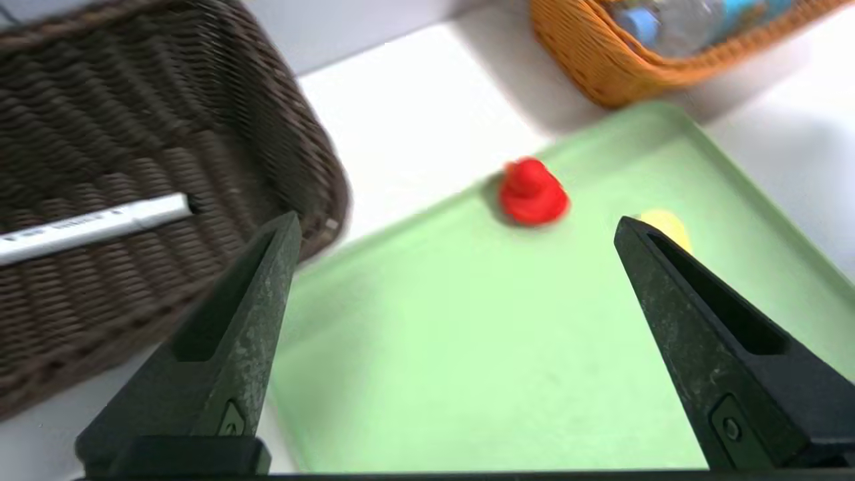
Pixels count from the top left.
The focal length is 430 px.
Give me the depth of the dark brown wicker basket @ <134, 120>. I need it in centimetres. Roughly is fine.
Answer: 29 centimetres.
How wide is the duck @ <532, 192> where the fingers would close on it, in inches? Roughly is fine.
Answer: 2 inches.
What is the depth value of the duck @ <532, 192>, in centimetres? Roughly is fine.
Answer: 30 centimetres.
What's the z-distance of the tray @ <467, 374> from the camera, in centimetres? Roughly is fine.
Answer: 28 centimetres.
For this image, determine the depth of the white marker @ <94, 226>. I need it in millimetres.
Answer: 271 millimetres.
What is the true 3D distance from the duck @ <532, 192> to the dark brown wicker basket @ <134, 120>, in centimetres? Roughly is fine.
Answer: 28 centimetres.
